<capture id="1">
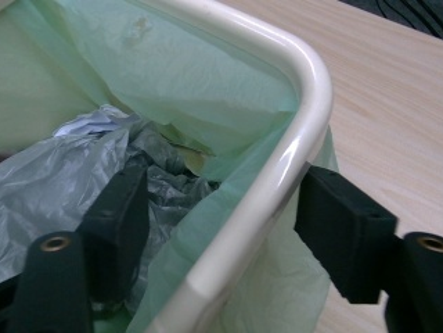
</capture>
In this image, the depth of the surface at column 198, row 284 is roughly 79 millimetres.
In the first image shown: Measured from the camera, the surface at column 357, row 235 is 72 millimetres away.
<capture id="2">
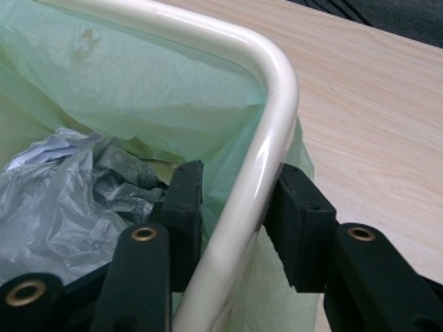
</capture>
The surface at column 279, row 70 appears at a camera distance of 78 millimetres.
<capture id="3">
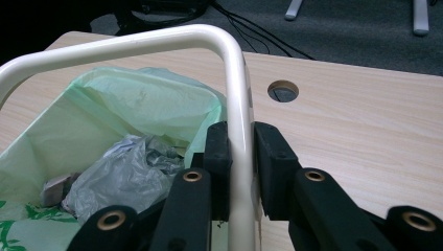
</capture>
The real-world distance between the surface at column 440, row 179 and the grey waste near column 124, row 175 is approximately 355 millimetres.
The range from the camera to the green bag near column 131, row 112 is 208 millimetres.
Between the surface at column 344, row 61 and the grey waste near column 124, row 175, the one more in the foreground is the grey waste near column 124, row 175.
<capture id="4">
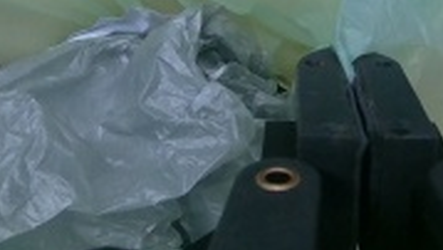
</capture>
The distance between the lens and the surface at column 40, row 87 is 185 millimetres.
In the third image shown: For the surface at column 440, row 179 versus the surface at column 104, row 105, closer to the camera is the surface at column 104, row 105.
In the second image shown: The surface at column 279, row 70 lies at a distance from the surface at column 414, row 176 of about 217 millimetres.
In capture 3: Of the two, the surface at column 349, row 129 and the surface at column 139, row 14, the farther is the surface at column 139, row 14.
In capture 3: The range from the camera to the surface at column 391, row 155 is 292 millimetres.
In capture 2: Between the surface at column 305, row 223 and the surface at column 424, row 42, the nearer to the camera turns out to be the surface at column 305, row 223.
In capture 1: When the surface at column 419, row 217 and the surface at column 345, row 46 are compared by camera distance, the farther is the surface at column 345, row 46.
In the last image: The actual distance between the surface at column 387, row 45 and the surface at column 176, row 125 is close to 65 millimetres.
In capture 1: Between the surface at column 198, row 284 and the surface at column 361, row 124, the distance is 229 millimetres.
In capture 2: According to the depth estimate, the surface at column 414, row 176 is 243 millimetres from the camera.
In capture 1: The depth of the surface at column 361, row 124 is 261 millimetres.
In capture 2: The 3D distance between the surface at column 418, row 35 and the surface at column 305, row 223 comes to 1475 millimetres.
